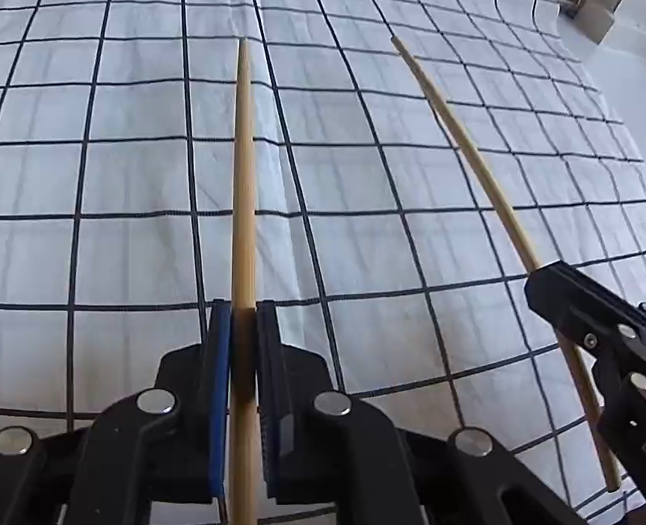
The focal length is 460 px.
Camera distance of the spot at pixel (182, 519)? Answer in cm. Leave out the unit.
12.4
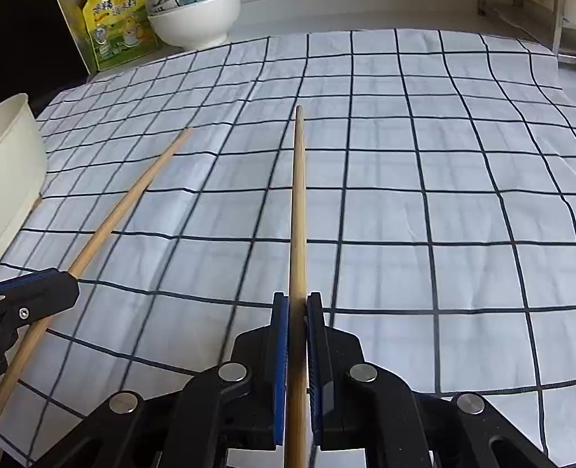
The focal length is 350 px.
Camera distance of the spot at pixel (159, 79)? Answer in cm. Leave out the unit.
36.5
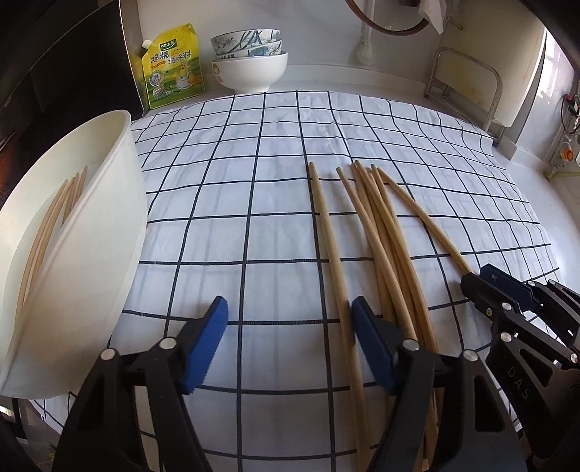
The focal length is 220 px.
Camera distance of the spot at pixel (165, 216)? Answer in cm. Leave out the unit.
16.2
